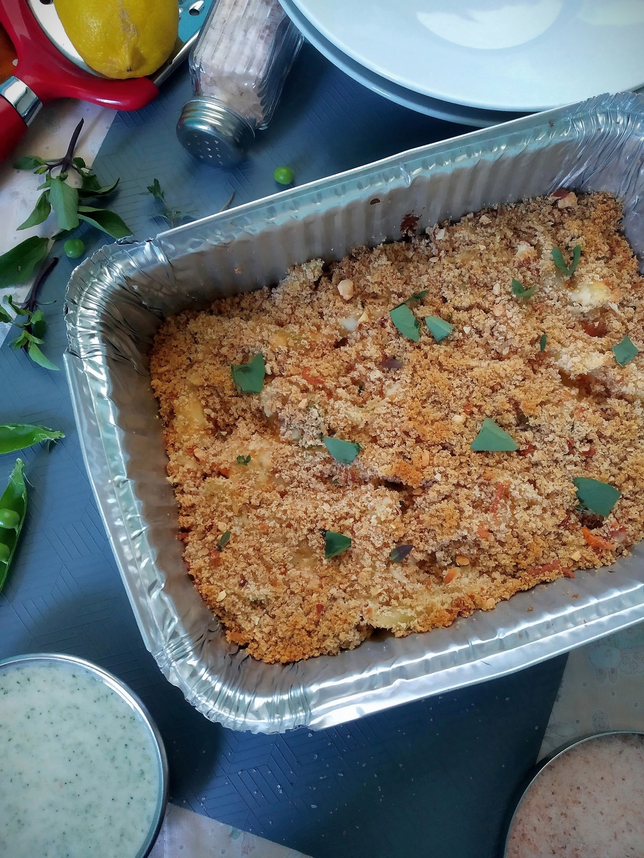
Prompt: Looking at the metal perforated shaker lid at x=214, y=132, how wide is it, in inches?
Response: around 1.5 in

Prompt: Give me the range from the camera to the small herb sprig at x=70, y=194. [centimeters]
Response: around 39.2 cm

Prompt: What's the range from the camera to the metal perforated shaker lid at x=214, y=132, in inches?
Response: around 15.3 in

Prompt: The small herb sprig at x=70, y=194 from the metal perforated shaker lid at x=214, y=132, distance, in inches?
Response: around 3.2 in

